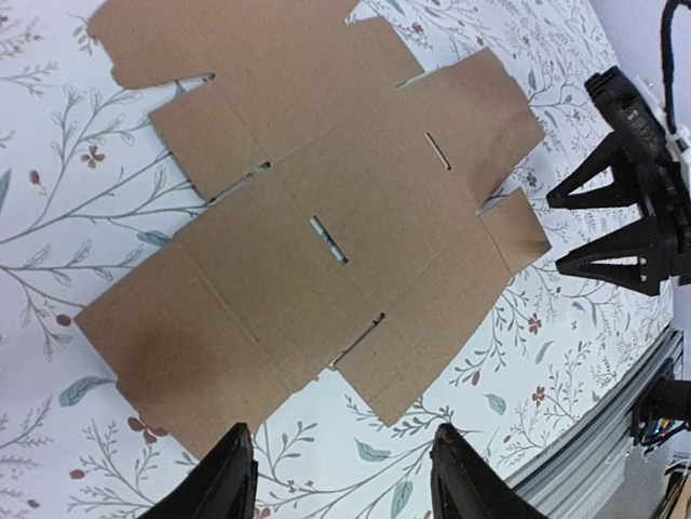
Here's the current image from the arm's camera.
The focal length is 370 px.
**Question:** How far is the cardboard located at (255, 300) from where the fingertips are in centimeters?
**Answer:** approx 9.9cm

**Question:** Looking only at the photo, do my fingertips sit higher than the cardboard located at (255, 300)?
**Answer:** no

